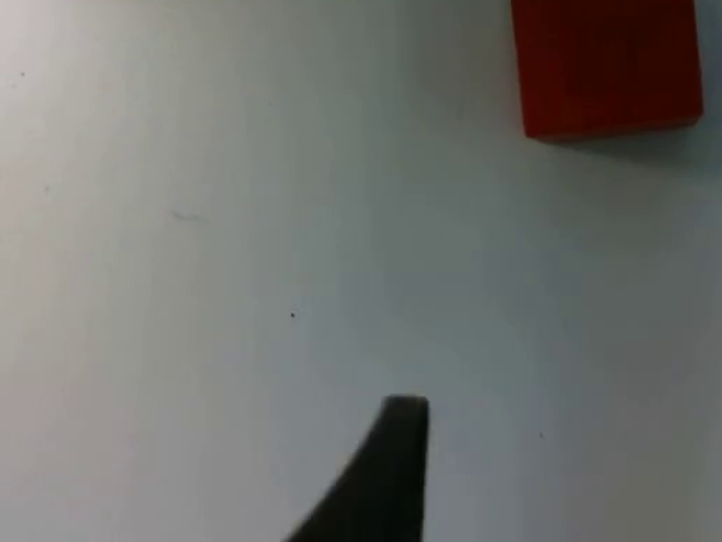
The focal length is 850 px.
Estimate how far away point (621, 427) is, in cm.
28.6
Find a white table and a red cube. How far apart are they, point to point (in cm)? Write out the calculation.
White table: pixel (210, 150), depth ≈ 31.7 cm
Red cube: pixel (605, 34), depth ≈ 23.3 cm
Offset across the image ≈ 13.3 cm
Depth offset = 31.7 − 23.3 = 8.4 cm
Straight-line distance = √(offset across the image² + depth offset²) = √(13.3² + 8.4²) = 15.7 cm
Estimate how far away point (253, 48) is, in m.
0.311
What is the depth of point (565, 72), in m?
0.236
